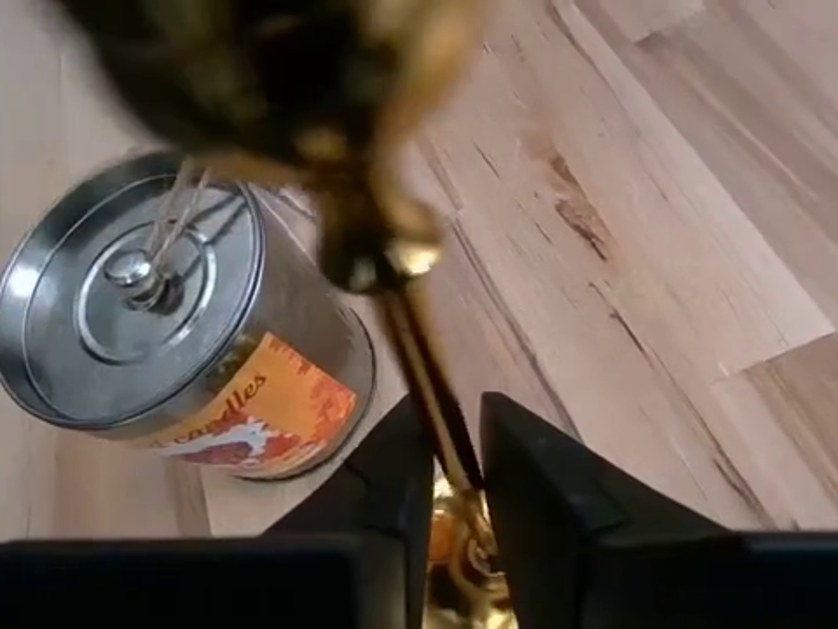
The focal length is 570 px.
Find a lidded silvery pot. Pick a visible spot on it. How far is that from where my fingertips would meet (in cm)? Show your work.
Where the fingertips would meet: at (468, 413), depth ≈ 10.9 cm
Lidded silvery pot: at (149, 332), depth ≈ 14.4 cm
Ahead = object depth - fingertip depth = 14.4 - 10.9 = 3.5 cm
Right of the fingertips ≈ -7.8 cm
Down from the fingertips ≈ -1.4 cm
Distance = sqrt(ahead^2 + right^2 + down^2) = sqrt(3.5^2 + (-7.8)^2 + (-1.4)^2) = 8.7 cm
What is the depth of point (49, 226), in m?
0.155
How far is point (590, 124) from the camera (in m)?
0.236
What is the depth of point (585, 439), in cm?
19.0
